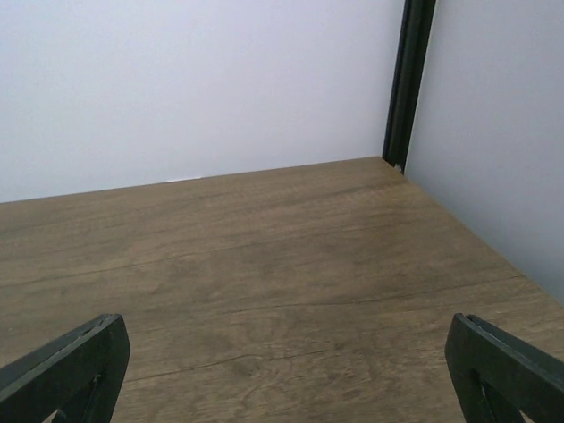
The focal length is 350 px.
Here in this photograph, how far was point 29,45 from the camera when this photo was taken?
37.8 cm

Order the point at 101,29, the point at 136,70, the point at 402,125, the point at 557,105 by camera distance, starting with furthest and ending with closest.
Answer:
the point at 402,125 > the point at 136,70 > the point at 101,29 > the point at 557,105

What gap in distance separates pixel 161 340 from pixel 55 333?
0.270ft

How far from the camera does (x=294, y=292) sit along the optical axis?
29.0 centimetres

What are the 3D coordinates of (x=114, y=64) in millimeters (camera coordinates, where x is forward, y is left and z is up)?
(409, 198, 174)

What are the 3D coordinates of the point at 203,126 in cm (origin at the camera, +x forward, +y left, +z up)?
(47.5, 10.7, 11.6)

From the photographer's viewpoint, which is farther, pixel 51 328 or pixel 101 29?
pixel 101 29

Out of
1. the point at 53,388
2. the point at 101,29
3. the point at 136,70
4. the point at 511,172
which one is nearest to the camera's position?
the point at 53,388

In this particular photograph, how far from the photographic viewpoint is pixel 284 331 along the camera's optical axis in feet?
0.840

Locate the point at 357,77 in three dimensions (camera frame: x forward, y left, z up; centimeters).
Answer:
(49.7, -10.9, 19.2)

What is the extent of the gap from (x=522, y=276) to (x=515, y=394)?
0.934ft

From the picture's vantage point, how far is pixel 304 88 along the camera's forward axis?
485mm

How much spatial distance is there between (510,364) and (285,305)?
219 millimetres

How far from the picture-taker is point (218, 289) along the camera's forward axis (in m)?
0.295

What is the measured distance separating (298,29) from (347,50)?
0.076 meters

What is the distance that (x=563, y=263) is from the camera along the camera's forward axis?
0.319 meters

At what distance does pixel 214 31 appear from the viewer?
42.0cm

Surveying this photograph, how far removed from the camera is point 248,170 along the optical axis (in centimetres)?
52.6

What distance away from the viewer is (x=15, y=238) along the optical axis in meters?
0.363

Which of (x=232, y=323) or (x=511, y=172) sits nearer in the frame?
(x=232, y=323)

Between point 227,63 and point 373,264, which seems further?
point 227,63

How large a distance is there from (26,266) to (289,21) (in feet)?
1.311

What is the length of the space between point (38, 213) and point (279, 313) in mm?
324
